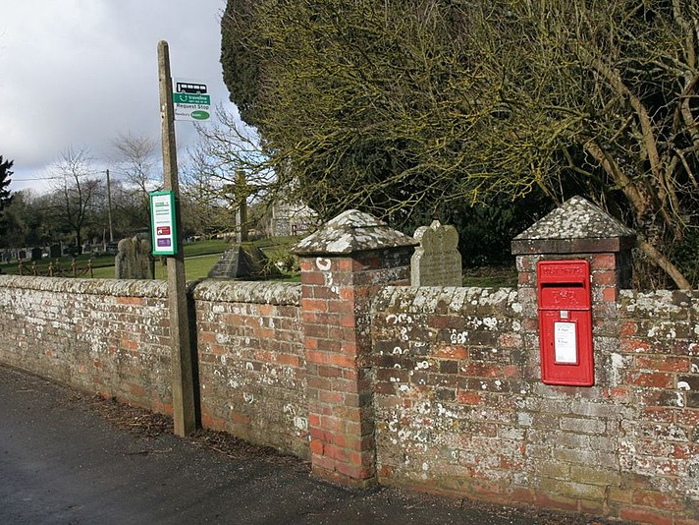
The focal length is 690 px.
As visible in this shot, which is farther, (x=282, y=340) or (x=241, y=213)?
(x=241, y=213)

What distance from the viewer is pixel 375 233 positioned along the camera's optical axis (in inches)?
198

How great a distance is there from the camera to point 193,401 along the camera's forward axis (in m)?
6.79

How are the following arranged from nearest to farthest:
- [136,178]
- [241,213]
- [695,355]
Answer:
1. [695,355]
2. [241,213]
3. [136,178]

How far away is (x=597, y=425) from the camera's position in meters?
3.91

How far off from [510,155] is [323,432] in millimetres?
4366

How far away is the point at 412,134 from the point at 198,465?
17.7 feet

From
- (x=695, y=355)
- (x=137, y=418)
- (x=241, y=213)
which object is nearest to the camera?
(x=695, y=355)

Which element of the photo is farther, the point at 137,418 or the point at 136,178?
the point at 136,178

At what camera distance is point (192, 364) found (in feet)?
22.5

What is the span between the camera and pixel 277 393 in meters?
5.86

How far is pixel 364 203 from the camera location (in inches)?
482

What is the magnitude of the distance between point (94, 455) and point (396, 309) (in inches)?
136

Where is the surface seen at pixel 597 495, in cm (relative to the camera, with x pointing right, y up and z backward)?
(142, -133, -392)

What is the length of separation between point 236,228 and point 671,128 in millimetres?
7542

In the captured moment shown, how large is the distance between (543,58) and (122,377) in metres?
6.24

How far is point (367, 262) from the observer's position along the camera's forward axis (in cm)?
488

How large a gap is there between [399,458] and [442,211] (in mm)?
10152

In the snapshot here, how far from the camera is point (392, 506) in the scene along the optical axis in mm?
4508

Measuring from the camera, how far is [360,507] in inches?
178

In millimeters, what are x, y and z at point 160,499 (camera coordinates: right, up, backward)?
(-1404, -1762, -5118)

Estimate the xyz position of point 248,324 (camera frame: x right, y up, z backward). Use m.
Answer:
(-0.90, -0.56, -6.12)
